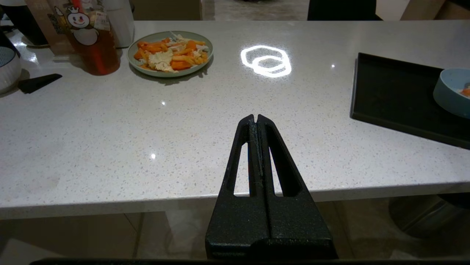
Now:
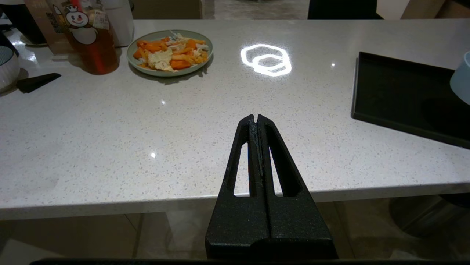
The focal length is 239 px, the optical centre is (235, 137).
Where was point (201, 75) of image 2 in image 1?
[201, 75]
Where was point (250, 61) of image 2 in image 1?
[250, 62]
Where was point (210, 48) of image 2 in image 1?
[210, 49]
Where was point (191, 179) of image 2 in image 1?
[191, 178]
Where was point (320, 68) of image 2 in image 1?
[320, 69]
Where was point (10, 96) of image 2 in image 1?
[11, 96]
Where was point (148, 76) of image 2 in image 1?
[148, 77]
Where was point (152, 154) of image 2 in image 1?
[153, 154]
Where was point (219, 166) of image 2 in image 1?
[219, 166]
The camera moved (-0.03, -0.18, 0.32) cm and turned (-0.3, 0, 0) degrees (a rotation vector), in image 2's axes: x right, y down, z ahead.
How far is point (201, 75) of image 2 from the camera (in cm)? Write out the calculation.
In image 1: (201, 75)
Lens distortion: small
With the camera's turn undone = (201, 75) rotated by (0.3, 0, 0) degrees = (201, 74)
Parallax in y = 74 − 75 = -1 px, too small to triangulate
Depth by eye ≈ 54.7 cm
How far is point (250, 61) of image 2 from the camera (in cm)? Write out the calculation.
In image 1: (250, 62)
Lens distortion: small
With the camera's turn undone = (250, 62) rotated by (0.3, 0, 0) degrees = (250, 61)
Parallax in x = 250 − 250 = 0 px, too small to triangulate
Depth by eye ≈ 59.5 cm
